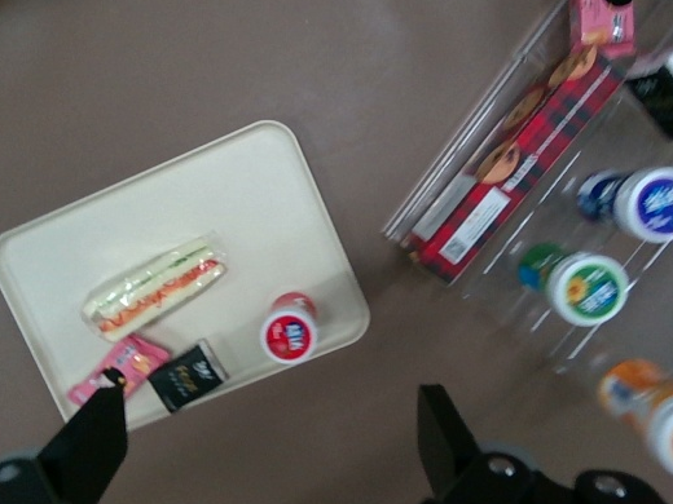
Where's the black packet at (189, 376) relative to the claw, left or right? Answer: Left
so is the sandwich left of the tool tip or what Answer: Yes
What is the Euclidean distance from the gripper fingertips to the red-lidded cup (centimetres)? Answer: 33.3 centimeters
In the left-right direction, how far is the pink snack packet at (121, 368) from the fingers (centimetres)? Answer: 19.6 centimeters left
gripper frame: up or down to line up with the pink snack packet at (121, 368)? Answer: Down
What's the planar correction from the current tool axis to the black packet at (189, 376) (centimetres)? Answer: 12.2 centimeters left, 17.0 centimeters down
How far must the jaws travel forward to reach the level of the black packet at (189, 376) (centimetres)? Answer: 37.5 centimeters
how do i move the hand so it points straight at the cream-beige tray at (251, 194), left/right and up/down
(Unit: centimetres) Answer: 5.4 centimeters left, 2.9 centimeters up
